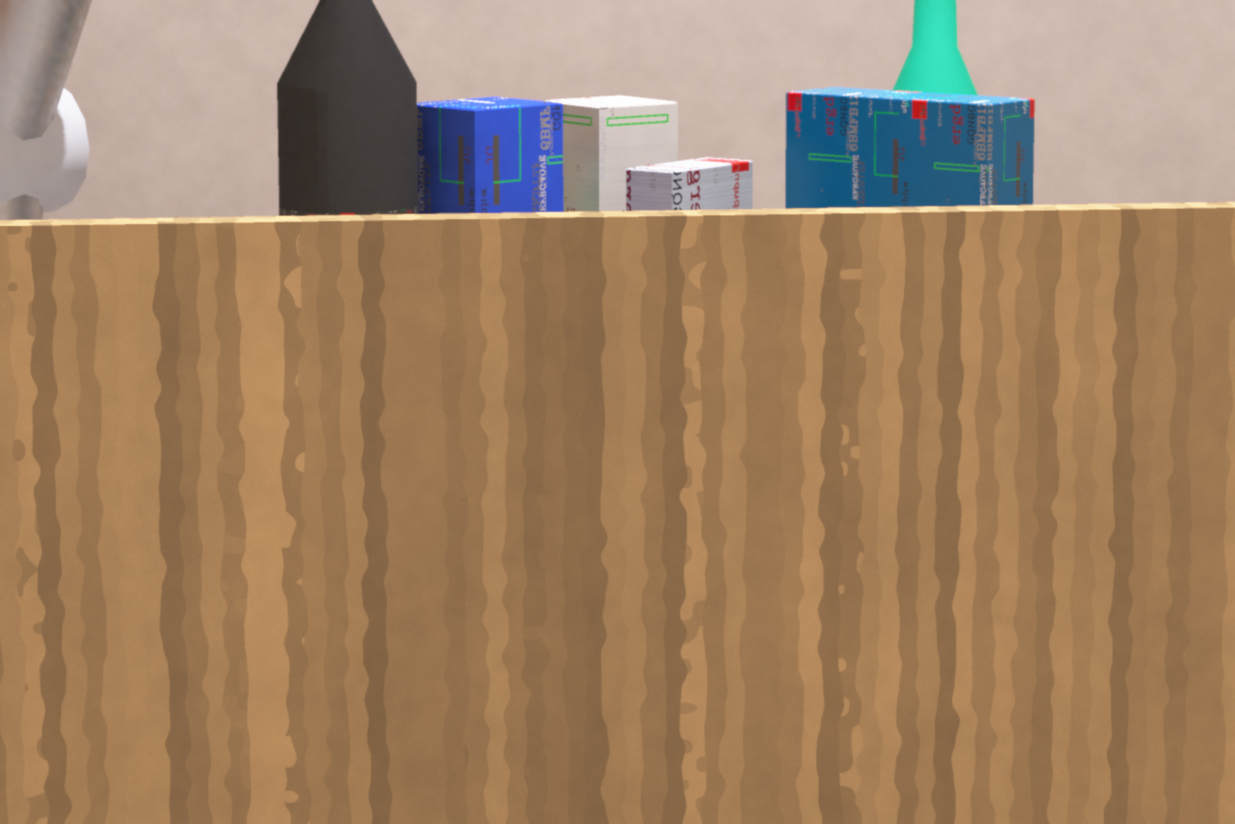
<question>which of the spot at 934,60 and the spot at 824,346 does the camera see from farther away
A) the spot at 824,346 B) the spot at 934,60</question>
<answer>B</answer>
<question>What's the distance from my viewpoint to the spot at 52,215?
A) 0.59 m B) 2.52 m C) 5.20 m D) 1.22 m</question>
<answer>C</answer>
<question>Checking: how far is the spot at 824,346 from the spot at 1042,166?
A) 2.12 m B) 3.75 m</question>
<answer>B</answer>
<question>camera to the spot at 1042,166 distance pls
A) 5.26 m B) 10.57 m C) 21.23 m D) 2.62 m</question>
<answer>A</answer>
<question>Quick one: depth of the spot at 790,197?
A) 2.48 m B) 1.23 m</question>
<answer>A</answer>
